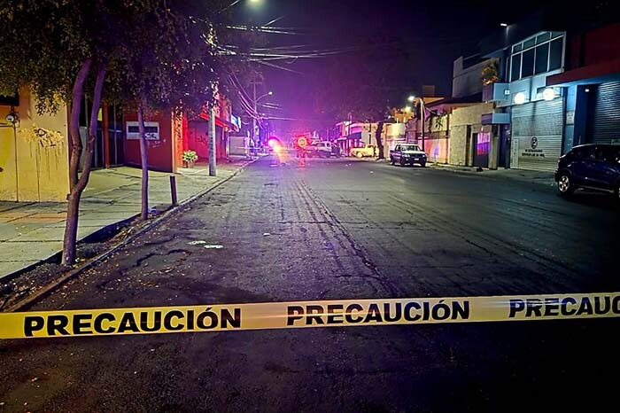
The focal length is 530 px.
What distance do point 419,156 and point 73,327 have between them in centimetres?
3864

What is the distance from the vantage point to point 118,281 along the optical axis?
6973 mm

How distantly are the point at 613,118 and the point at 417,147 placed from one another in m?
18.7

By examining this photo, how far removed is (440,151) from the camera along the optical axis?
4812cm

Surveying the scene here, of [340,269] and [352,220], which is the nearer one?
[340,269]

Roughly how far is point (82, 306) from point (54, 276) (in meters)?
1.58

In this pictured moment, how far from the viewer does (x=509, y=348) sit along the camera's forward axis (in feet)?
15.3

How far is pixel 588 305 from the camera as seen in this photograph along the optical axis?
4.96m

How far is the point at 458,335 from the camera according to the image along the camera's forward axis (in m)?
4.97

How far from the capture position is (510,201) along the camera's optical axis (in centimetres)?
1664

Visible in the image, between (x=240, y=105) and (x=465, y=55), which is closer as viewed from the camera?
(x=465, y=55)

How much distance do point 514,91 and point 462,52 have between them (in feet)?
79.1

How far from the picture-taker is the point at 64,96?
27.9 ft

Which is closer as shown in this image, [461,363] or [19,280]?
[461,363]

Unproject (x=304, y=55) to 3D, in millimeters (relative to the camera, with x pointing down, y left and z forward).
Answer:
(-8775, 335, 30844)

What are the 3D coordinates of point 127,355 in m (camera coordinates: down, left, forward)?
(1.27, 1.55, 4.50)

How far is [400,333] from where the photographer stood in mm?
5023

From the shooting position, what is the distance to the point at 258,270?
744 cm

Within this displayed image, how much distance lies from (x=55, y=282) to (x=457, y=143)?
129 ft

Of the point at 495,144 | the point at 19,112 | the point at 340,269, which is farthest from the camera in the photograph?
the point at 495,144

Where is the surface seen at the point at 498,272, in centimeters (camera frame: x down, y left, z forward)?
(91, -258, 729)

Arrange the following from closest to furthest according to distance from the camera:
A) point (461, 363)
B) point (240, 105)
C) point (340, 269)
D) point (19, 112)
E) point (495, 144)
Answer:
point (461, 363) < point (340, 269) < point (19, 112) < point (495, 144) < point (240, 105)

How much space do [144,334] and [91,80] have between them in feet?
17.4
